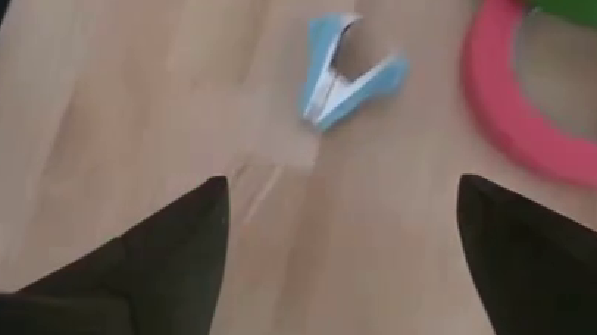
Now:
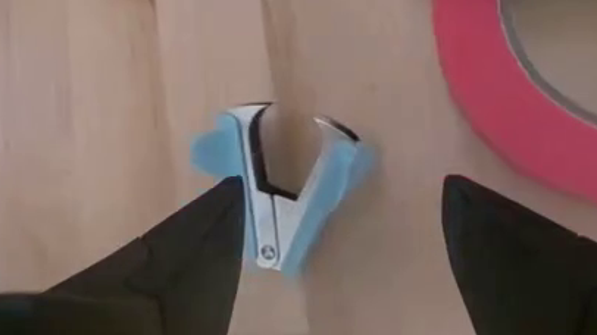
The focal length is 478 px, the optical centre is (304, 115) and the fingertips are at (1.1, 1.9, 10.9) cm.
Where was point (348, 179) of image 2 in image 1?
[397, 82]
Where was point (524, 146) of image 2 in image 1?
[500, 109]
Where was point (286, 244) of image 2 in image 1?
[328, 109]
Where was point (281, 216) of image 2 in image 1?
[336, 90]
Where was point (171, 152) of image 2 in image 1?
[262, 25]
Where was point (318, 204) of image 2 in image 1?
[365, 91]
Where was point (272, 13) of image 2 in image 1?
out of view
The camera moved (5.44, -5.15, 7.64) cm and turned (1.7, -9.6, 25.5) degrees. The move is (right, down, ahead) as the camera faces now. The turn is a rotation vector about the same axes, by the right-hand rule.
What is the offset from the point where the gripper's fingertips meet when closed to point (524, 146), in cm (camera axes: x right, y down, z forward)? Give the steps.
Same point in image 1: (500, 109)
Lens distortion: small
With the camera's turn undone = (500, 109) rotated by (-1.7, 9.6, -25.5) degrees = (577, 14)
Disparity in y = 14 - 146 = -132 px
Pixels from centre = 14 - 115 = -101 px
Depth = (focal length × move down - pixels from centre × move ahead) / disparity = (478 × (-5.15) - (-101) × 7.64) / (-132) = (-2461.7 - (-771.64)) / (-132) = -1690.06 / (-132) = 12.8 cm
Right of the camera = (x - centre x) × depth / focal length = (524 - 304) × 12.8 / 478 = 5.9 cm
Down from the camera = (y - centre y) × depth / focal length = (146 - 115) × 12.8 / 478 = 0.8 cm
Offset = (right, down, depth) - fingertips = (5.9, 0.8, 12.8) - (1.1, 1.9, 10.9) = (4.8, -1.1, 1.9) cm
Between the fingers? no
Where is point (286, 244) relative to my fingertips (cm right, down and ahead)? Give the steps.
Same point in image 1: (328, 109)
Lens distortion: small
With the camera's turn undone = (328, 109) rotated by (-1.7, 9.6, -25.5) degrees = (405, 95)
Disparity in y = 95 - 244 = -149 px
Pixels from centre = 95 - 115 = -20 px
Depth = (focal length × move down - pixels from centre × move ahead) / disparity = (478 × (-5.15) - (-20) × 7.64) / (-149) = (-2461.7 - (-152.8)) / (-149) = -2308.9 / (-149) = 15.5 cm
Right of the camera = (x - centre x) × depth / focal length = (286 - 304) × 15.5 / 478 = -0.6 cm
Down from the camera = (y - centre y) × depth / focal length = (244 - 115) × 15.5 / 478 = 4.2 cm
Offset = (right, down, depth) - fingertips = (-0.6, 4.2, 15.5) - (1.1, 1.9, 10.9) = (-1.7, 2.3, 4.6) cm
Between the fingers? no
